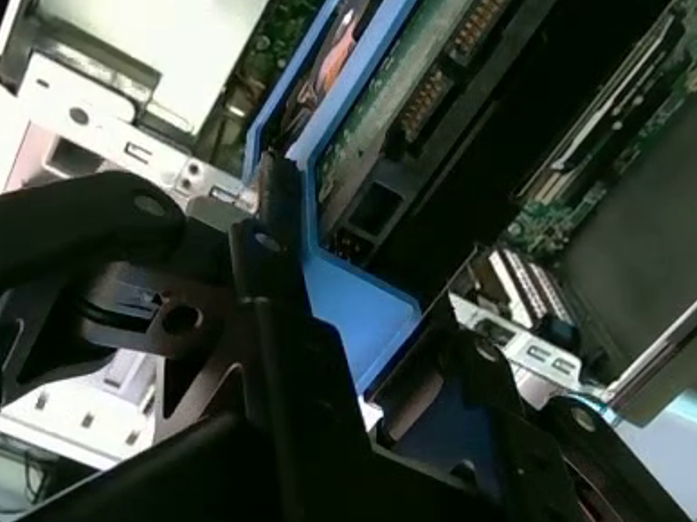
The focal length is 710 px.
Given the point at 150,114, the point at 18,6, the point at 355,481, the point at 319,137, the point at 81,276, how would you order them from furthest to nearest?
the point at 150,114 > the point at 18,6 > the point at 319,137 > the point at 81,276 > the point at 355,481

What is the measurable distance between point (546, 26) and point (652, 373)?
27.4cm

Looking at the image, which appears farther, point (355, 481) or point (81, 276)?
point (81, 276)

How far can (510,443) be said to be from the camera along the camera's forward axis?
3.86 inches

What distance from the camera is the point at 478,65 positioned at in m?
0.123

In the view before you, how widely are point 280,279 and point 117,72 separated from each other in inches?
7.83

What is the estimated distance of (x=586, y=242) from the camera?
47.1 centimetres

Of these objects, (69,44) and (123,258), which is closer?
(123,258)

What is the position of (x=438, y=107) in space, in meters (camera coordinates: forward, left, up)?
(0.126, -0.015, 0.027)

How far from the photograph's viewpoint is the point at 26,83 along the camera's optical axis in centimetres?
26.5

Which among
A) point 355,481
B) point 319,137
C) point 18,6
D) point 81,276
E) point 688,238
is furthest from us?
point 688,238

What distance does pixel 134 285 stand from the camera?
10.1cm

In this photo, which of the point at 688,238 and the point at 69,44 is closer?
the point at 69,44

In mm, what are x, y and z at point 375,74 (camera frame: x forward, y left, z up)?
(147, -5, 38)

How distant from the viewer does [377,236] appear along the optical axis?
13.5 centimetres

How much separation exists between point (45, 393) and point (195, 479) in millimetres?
534

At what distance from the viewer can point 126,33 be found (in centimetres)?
27.1

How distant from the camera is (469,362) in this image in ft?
0.403

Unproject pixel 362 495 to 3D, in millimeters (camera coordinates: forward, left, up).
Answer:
(74, -1, -25)

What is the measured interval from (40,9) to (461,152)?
207 millimetres

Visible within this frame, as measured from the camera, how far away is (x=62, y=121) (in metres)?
0.273

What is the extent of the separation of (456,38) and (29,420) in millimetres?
548

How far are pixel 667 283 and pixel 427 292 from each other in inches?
10.73
